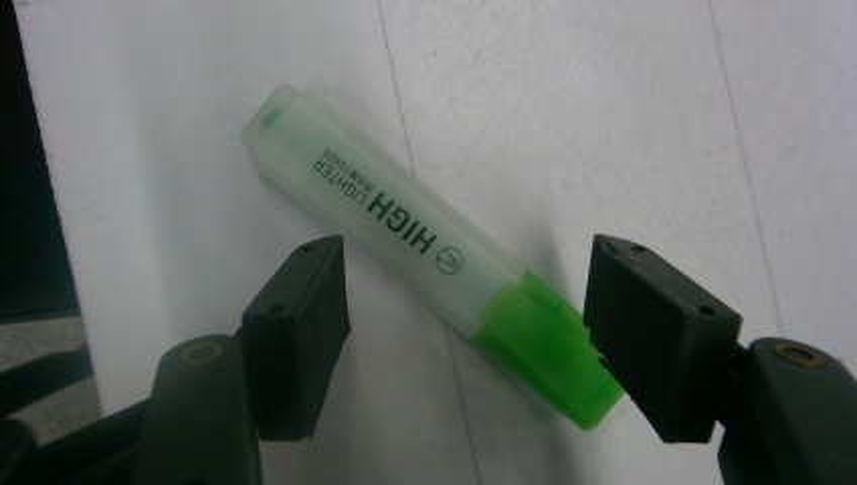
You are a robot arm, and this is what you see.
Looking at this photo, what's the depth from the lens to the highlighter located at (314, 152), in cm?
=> 11.9 cm
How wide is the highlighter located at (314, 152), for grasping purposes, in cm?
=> 2.3 cm
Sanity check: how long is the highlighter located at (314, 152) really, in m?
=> 0.121 m
